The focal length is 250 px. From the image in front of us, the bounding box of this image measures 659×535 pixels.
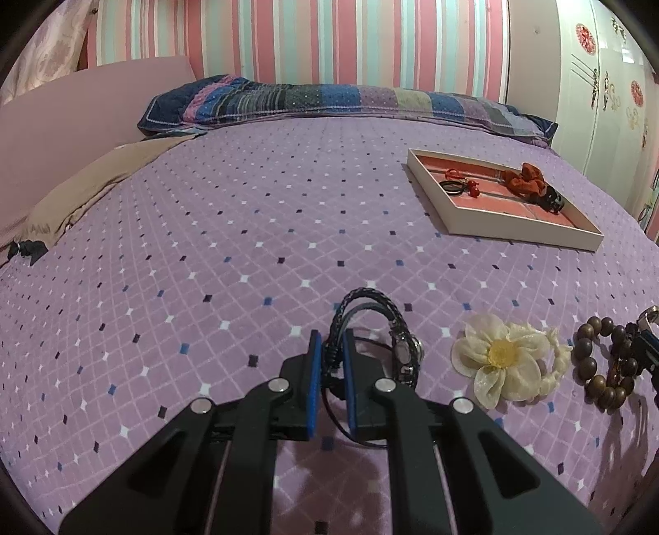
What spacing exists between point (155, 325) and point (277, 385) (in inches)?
6.36

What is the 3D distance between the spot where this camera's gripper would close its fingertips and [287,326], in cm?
5.5

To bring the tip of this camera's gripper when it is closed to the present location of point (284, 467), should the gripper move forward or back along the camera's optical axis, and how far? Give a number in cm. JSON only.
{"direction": "back", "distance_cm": 2.6}

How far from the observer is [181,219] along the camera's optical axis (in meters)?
0.30

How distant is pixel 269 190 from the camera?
362mm

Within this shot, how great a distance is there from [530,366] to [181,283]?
0.931 ft

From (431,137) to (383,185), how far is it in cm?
47.4

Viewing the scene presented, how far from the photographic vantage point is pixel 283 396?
69 millimetres

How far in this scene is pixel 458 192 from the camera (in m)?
0.35

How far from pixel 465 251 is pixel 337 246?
136mm

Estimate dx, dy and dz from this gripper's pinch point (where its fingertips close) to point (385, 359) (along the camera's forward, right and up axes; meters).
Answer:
(0.025, 0.036, -0.023)

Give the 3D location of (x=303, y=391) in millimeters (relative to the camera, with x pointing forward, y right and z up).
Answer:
(73, -8, -38)

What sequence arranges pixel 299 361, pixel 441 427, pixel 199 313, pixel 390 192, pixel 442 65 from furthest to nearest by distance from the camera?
pixel 442 65, pixel 390 192, pixel 199 313, pixel 299 361, pixel 441 427

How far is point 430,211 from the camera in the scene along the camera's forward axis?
0.31 metres

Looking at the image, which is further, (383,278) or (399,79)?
(399,79)

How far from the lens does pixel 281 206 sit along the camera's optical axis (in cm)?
31.7

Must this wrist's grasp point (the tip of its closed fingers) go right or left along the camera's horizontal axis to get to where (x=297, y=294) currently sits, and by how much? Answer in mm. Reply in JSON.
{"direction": "left", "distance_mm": 26}

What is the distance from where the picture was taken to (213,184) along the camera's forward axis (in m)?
0.40

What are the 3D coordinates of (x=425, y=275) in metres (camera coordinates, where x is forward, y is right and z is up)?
(0.216, 0.085, -0.005)

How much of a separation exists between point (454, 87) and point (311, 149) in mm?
1530

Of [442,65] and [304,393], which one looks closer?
[304,393]

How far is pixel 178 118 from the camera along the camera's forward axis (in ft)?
3.09

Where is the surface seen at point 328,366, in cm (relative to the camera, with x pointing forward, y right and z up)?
(11.9, -0.1, -4.7)

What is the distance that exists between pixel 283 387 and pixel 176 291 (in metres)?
0.18

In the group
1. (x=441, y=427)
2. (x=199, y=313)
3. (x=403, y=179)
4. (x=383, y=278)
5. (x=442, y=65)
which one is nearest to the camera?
(x=441, y=427)

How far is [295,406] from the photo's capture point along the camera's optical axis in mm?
68
